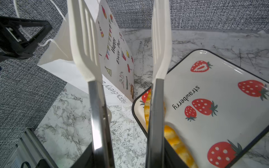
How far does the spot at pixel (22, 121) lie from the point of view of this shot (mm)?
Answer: 479 millimeters
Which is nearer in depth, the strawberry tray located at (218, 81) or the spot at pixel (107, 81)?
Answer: The spot at pixel (107, 81)
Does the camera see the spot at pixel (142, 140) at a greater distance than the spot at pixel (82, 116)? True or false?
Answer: False
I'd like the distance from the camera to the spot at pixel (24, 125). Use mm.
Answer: 489 millimeters
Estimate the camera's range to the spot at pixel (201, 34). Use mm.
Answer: 404 millimeters
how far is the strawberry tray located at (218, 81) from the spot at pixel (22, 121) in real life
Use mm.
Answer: 877 millimeters
